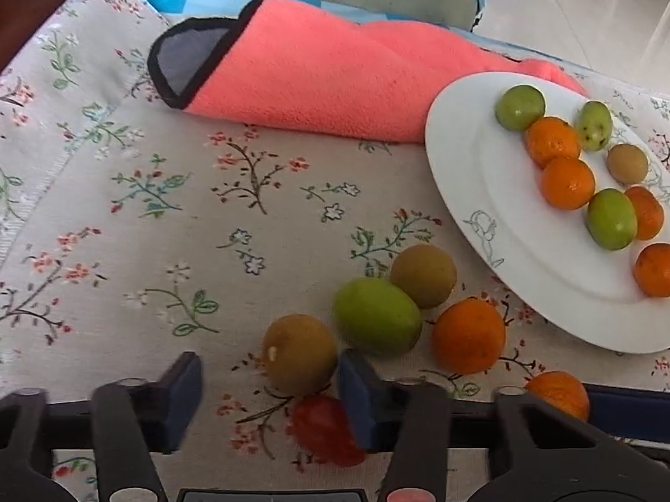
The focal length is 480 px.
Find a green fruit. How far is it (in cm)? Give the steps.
Position in the image: (376, 317)
Endpoints: (334, 317), (420, 317)
Size in pixels = 420 - 334 = 86 px
Real size ≈ 3.3 cm
Depth = focal length · real size / size in pixels = 480 · 3.3 / 86 = 18.4 cm
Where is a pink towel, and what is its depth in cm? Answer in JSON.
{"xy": [289, 65], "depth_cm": 24.9}
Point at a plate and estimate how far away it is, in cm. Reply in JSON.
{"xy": [543, 251], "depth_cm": 21.3}
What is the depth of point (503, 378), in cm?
18.1
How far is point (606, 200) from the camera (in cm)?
20.9
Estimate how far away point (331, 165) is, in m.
0.246
